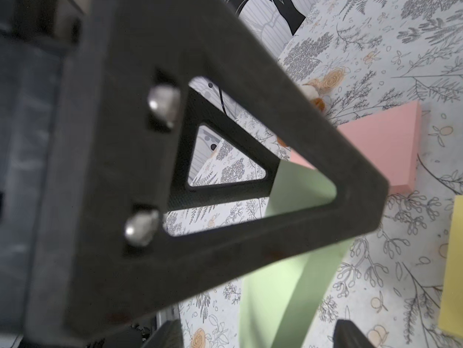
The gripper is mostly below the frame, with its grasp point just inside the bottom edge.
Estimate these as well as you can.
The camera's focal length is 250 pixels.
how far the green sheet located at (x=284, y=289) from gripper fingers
Approx. 0.027 m

